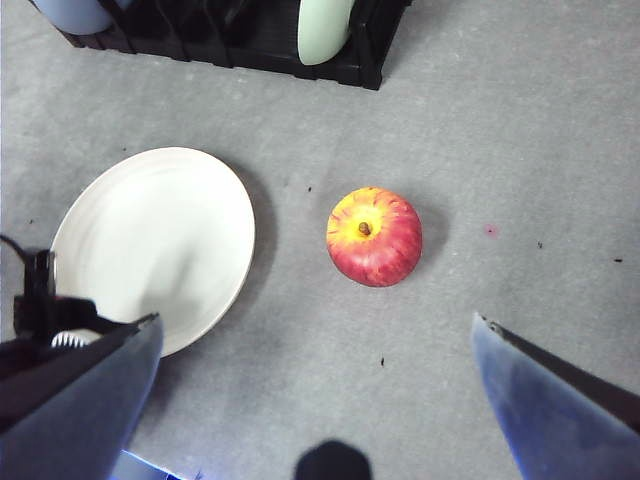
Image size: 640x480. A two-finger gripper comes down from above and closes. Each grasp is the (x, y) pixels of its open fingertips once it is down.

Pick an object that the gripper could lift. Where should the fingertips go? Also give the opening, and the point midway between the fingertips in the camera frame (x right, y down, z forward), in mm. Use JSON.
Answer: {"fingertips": [[320, 264], [433, 221]], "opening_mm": 90, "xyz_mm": [36, 4, 340]}

